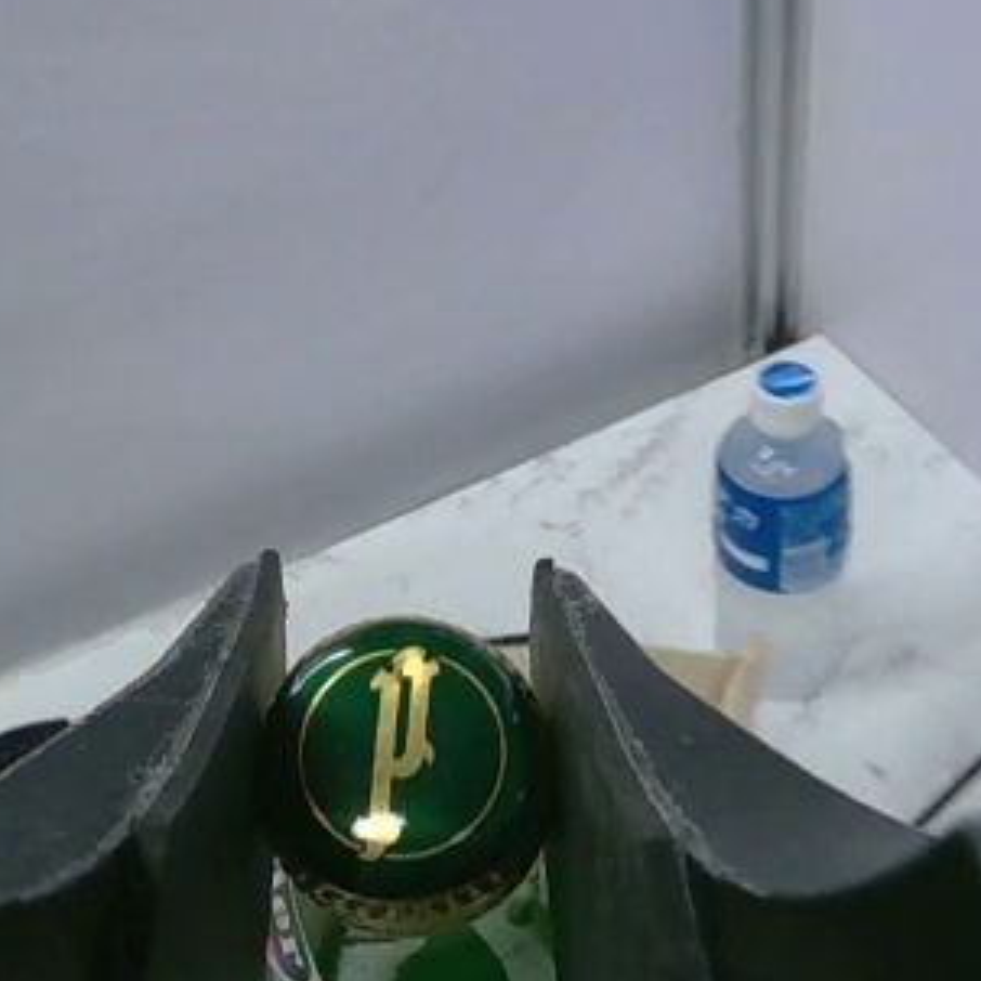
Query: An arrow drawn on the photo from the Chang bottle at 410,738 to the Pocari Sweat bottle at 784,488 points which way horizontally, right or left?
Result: Right
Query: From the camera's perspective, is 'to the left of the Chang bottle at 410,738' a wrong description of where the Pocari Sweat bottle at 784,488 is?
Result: Yes
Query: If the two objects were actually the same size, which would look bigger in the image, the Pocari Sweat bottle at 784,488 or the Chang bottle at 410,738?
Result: The Chang bottle
